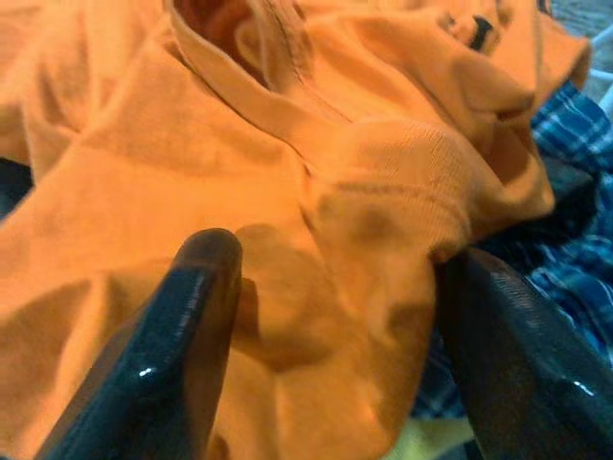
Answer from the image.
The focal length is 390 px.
Prompt: How far apart, point to point, are the orange shirt near (325, 212) and the spot at pixel (374, 359)? A rough figure will do.
Response: ~4 cm

Prompt: Along the viewing direction, how far away is the orange shirt near (325, 212)? A rough figure will do.
Response: ~10 cm

Prompt: The spot at pixel (73, 359) — depth? A rough figure will do.
Response: ~9 cm

Prompt: Which is further off, the spot at pixel (352, 269) or the spot at pixel (145, 104)?
Response: the spot at pixel (145, 104)

